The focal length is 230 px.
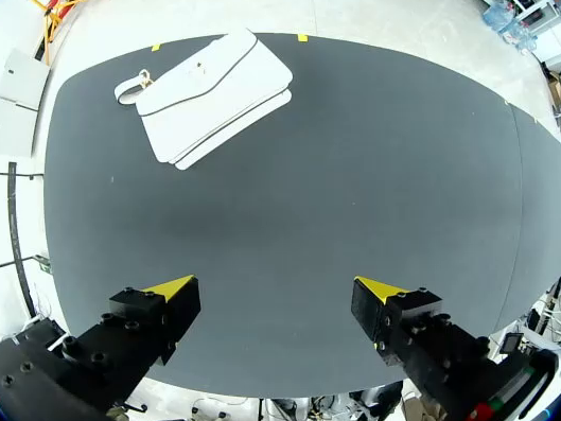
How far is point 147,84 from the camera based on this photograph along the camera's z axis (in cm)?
25.4

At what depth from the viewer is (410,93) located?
0.313 meters

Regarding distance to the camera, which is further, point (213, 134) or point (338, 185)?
point (338, 185)

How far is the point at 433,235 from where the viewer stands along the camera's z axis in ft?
1.079

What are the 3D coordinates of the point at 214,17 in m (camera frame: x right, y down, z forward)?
(-0.119, -0.357, 0.288)

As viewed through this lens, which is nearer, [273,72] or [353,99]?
[273,72]

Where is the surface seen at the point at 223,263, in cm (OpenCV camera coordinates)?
(-8.5, 8.0, 32.3)

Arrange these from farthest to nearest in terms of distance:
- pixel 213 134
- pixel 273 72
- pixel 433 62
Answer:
pixel 433 62 → pixel 213 134 → pixel 273 72

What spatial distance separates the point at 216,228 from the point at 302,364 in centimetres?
28.7

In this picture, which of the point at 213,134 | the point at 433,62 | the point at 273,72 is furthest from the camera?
the point at 433,62

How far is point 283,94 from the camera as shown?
0.958 ft

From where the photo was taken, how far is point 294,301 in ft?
1.079

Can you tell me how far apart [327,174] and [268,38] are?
25.6 centimetres

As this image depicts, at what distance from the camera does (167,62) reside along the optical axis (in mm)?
299

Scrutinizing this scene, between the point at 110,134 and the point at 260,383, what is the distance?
546 millimetres

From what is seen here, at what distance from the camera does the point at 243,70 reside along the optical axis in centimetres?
24.2

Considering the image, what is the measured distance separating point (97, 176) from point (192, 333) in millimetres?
333

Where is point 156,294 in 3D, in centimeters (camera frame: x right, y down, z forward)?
(-5.0, 3.5, 7.7)

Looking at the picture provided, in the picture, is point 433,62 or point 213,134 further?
point 433,62

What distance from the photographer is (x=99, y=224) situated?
1.028 feet

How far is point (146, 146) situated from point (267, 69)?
8.87 inches

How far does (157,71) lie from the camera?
30.0cm

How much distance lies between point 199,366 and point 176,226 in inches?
10.89
